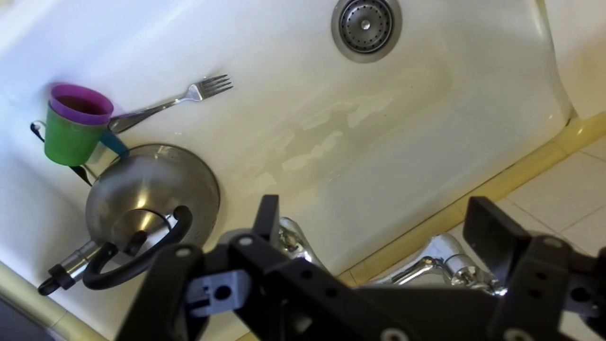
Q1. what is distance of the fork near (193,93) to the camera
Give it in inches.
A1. roughly 21.1 inches

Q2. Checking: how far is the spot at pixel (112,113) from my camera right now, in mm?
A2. roughly 543 millimetres

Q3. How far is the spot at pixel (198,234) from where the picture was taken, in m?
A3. roughly 0.518 metres

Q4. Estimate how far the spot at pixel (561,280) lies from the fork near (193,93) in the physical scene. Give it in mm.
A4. roughly 528 millimetres

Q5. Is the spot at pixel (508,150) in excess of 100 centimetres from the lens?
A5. no

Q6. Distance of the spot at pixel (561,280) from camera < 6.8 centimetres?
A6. no

